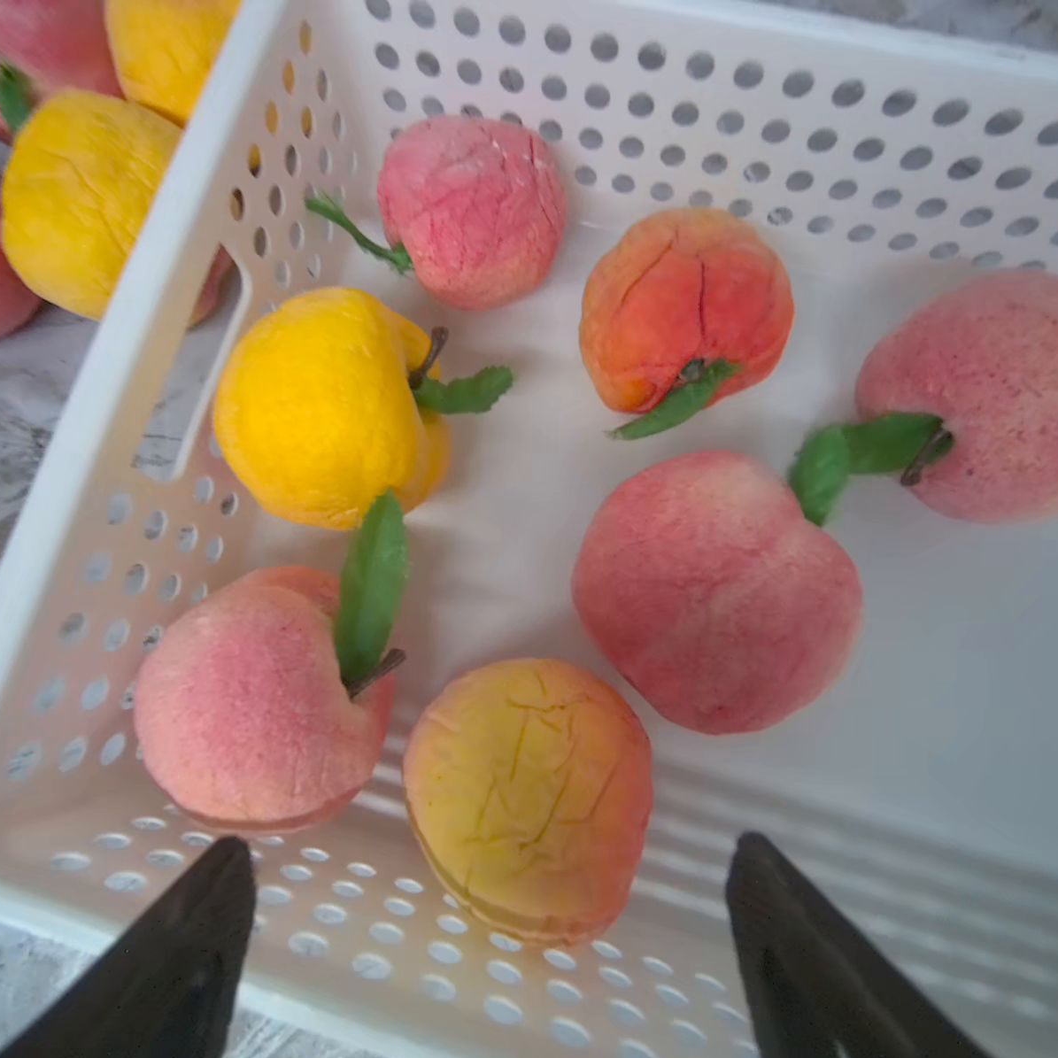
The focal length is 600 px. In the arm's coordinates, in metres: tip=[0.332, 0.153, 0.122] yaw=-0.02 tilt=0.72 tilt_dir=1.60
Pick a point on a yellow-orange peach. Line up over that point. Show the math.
Yellow-orange peach: pixel (529, 799)
Going straight down, the gripper lands at: (501, 813)
Gap right in the image ≈ 0.007 m
Gap up in the image ≈ 0.003 m
Image right, in the arm's axes = (cos(yaw), sin(yaw)) = (cos(-0.02), sin(-0.02)) = (1.000, -0.020)
Image up, in the arm's axes = (-sin(yaw), cos(yaw)) = (0.020, 1.000)
Move = gap right · image right + gap up · image up = 0.007 · (1.000, -0.020) + 0.003 · (0.020, 1.000) = (0.007, 0.003) m
Target = tip + move = (0.332, 0.153) + (0.007, 0.003) = (0.339, 0.156) m
Length of the move = √(0.007² + 0.003²) = 0.008 m
Lined up to begin with (within 0.02 m)? 0.008 < 0.02, so yes
